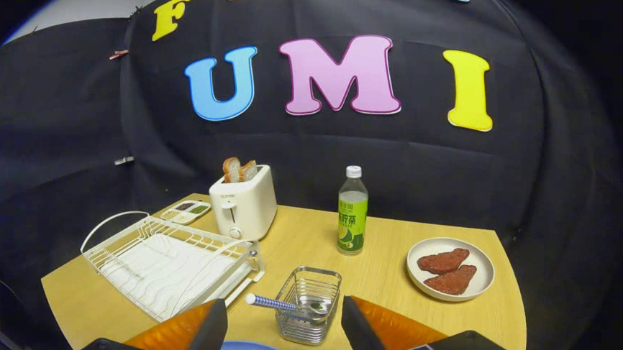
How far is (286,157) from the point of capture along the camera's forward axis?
2.568ft

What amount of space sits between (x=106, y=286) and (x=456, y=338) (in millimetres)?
666

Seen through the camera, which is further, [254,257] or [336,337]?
[254,257]

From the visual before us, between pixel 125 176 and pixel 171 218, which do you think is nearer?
pixel 171 218

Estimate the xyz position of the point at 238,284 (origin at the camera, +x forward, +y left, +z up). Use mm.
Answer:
(395, 140, -244)

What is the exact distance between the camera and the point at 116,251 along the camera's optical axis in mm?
461

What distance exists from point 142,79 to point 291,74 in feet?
2.58

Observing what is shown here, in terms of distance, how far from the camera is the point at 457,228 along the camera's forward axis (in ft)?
1.84

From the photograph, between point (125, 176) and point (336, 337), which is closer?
point (336, 337)

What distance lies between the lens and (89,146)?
0.71 m

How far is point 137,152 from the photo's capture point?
0.94 meters

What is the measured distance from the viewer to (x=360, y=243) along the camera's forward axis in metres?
0.48

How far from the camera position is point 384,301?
337mm

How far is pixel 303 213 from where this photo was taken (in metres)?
0.71

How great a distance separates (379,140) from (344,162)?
138mm

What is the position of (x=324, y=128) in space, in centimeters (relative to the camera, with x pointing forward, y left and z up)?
(71.8, -4.1, 16.7)

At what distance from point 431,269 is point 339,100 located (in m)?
0.56
